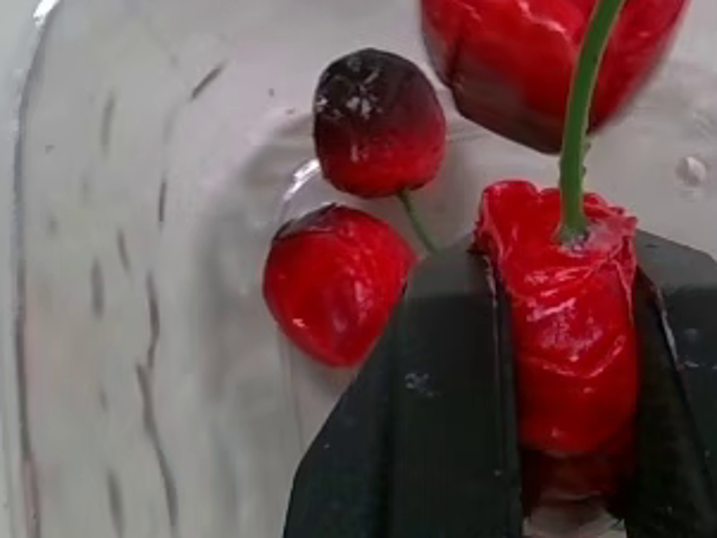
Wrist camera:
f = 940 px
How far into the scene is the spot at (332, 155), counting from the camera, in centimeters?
19.1 cm
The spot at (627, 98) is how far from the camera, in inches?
3.4 in
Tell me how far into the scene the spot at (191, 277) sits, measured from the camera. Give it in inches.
8.1 in
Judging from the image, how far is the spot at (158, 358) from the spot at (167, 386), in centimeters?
0.6 cm
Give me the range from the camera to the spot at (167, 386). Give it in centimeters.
20.2 cm
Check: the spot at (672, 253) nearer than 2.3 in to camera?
nope
